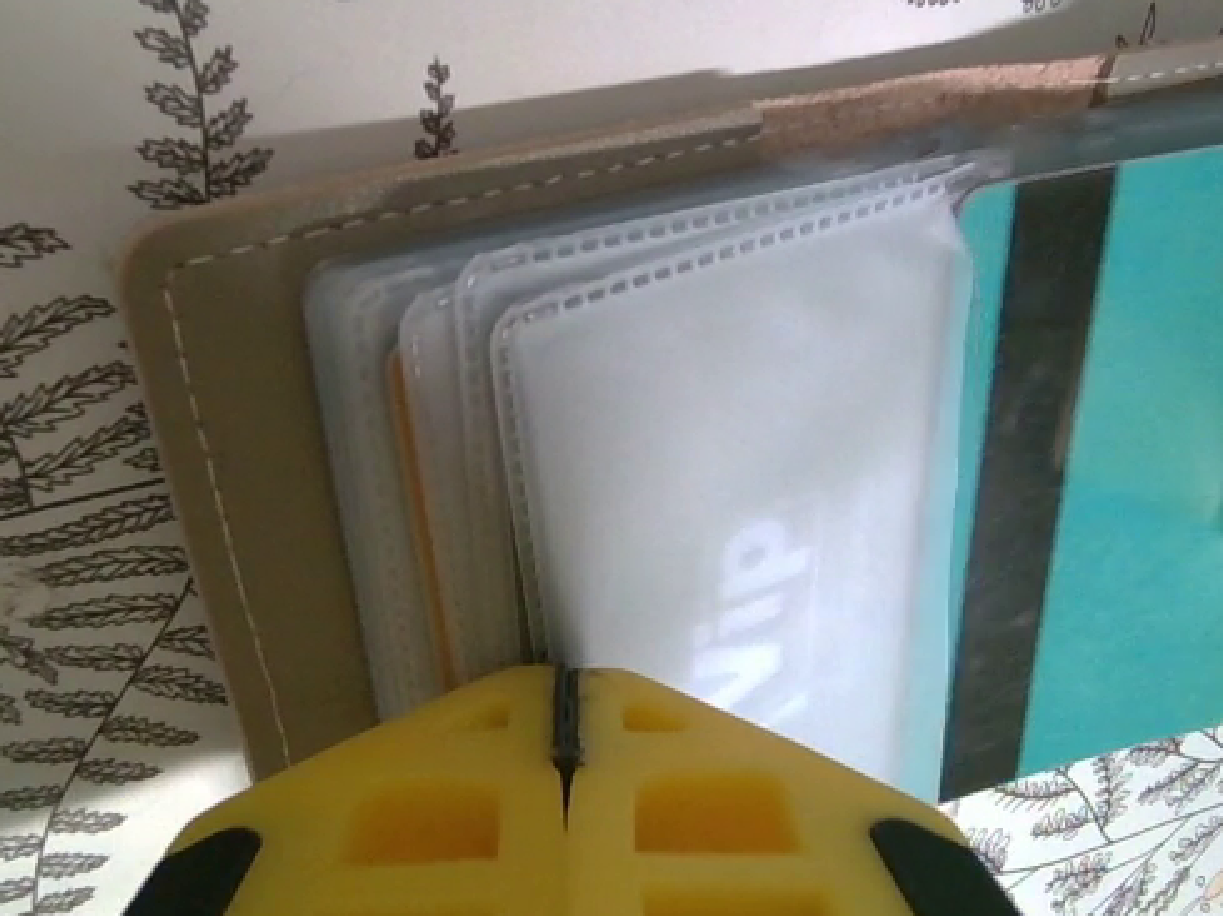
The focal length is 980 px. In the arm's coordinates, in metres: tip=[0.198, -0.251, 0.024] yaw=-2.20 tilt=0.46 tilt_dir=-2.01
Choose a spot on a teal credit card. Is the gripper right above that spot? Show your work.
Teal credit card: at (1154, 296)
Where the gripper would land: (505, 637)
Error right in the picture ≈ 0.070 m
Error up in the picture ≈ 0.033 m
Picture right, in the arm's axes = (cos(yaw), sin(yaw)) = (cos(-2.20), sin(-2.20)) = (-0.589, -0.808)
Picture up, in the arm's axes = (-sin(yaw), cos(yaw)) = (0.808, -0.589)
Move = error right × picture right + error up × picture up = 0.070 × (-0.589, -0.808) + 0.033 × (0.808, -0.589) = (-0.015, -0.076) m
Target = tip + move = (0.198, -0.251) + (-0.015, -0.076) = (0.183, -0.327) m
Distance to move = √((-0.015)² + (-0.076)²) = 0.077 m
Lined up (within 0.02 m)? 0.077 ≥ 0.02, so no
